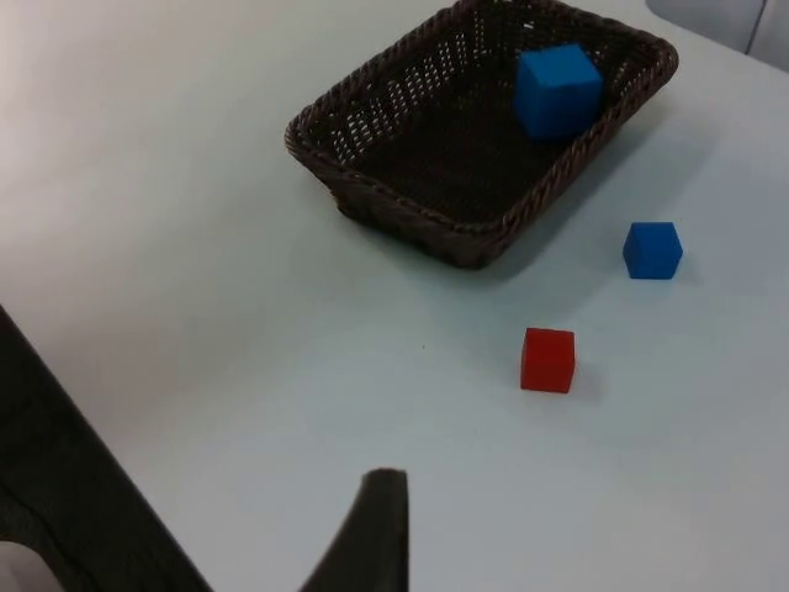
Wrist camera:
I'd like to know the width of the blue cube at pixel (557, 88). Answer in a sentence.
To fit around the blue cube at pixel (557, 88), the fingers should spread 7.0cm.
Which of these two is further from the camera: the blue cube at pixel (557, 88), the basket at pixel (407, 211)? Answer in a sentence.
For the blue cube at pixel (557, 88) versus the basket at pixel (407, 211), the deeper object is the blue cube.
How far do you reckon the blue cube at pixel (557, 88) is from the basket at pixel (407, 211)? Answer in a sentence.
The real-world distance between the blue cube at pixel (557, 88) and the basket at pixel (407, 211) is approximately 18.4cm.
